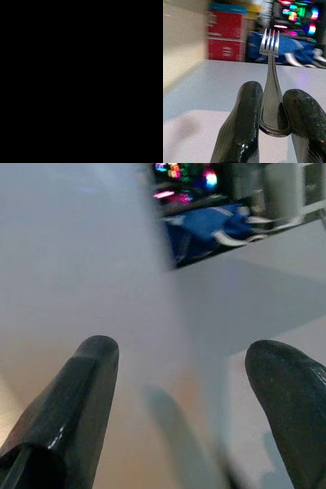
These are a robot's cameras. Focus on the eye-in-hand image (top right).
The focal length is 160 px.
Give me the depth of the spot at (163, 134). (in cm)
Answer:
25.1cm
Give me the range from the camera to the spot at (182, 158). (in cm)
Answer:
20.9cm
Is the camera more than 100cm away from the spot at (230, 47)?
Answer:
No
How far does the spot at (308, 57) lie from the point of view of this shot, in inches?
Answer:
34.1in
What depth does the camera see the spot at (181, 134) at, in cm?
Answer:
25.3cm
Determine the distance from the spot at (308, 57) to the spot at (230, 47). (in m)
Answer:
0.424m
